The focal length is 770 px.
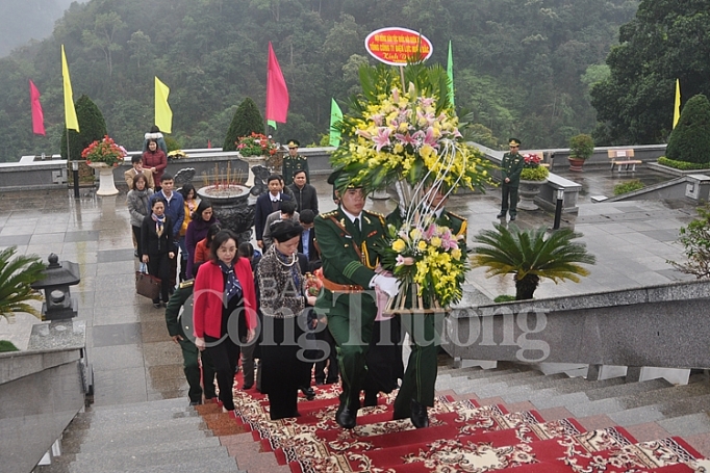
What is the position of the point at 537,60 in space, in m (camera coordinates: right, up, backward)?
(11.45, 11.02, -48.19)

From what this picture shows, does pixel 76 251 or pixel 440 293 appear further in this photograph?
pixel 76 251

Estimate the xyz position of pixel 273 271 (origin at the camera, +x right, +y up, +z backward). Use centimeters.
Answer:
(-59, -25, -552)

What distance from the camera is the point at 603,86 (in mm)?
24438

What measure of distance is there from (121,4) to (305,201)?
169 feet

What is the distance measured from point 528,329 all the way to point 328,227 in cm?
258

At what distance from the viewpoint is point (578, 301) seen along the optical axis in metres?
6.33

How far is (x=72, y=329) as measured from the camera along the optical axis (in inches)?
244

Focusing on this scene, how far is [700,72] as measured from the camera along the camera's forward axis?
883 inches

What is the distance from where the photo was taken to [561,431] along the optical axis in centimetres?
452

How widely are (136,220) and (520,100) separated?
1612 inches

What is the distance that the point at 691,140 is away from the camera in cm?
1905

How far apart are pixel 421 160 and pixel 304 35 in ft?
157

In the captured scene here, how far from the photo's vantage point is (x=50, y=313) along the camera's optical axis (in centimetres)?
674

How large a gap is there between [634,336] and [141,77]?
48.8 meters

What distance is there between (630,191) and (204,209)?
11.3 metres

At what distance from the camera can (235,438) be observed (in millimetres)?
4770

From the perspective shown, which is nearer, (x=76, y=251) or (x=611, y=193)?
(x=76, y=251)

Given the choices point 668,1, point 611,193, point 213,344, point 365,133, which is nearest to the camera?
point 365,133

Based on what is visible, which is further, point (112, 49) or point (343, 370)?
point (112, 49)

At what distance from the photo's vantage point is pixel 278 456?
14.4ft

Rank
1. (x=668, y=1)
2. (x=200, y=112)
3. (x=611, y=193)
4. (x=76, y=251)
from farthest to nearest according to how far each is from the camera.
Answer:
(x=200, y=112) → (x=668, y=1) → (x=611, y=193) → (x=76, y=251)

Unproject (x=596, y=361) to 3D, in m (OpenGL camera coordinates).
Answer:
(1.99, -1.03, -6.34)
